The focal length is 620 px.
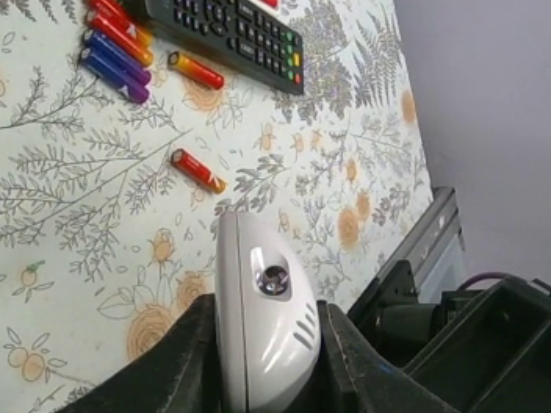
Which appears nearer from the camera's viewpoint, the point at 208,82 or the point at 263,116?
the point at 208,82

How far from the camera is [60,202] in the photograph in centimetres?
30.1

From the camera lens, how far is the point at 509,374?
0.659ft

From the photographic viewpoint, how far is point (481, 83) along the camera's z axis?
729 mm

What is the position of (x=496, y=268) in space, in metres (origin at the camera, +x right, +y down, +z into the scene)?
(0.296, 0.083, 0.815)

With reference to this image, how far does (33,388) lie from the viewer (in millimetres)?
279

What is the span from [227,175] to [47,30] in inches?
5.98

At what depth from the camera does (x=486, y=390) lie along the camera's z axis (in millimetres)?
196

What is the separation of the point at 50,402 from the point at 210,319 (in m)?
0.199

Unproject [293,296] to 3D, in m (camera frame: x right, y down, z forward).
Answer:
(0.003, 0.017, 0.114)

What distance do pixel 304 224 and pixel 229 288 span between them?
38.1 centimetres

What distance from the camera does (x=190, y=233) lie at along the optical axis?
0.380m

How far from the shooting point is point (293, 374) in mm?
110

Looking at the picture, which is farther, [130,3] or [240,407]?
[130,3]

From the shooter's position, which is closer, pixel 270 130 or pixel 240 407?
pixel 240 407

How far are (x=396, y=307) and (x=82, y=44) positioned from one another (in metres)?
0.377

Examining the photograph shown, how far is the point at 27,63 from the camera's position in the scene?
0.293 meters

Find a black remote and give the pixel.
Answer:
(215, 13)
